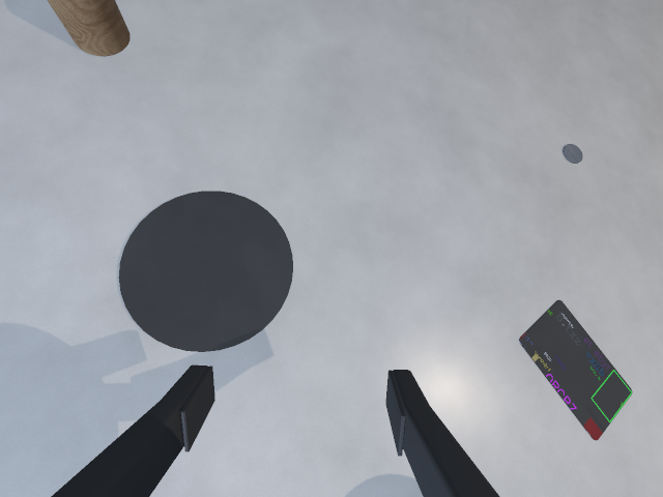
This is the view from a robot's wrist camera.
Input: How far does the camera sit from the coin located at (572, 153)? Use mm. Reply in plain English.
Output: The coin located at (572, 153) sits 290 mm from the camera.
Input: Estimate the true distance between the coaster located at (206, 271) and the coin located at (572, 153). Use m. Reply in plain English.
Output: The distance separating the coaster located at (206, 271) and the coin located at (572, 153) is roughly 0.333 m.
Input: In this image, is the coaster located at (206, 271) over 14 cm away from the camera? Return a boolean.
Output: True
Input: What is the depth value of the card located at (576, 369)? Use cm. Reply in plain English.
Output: Measured from the camera, the card located at (576, 369) is 23.3 cm away.
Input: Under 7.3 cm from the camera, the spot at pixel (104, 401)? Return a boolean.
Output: False
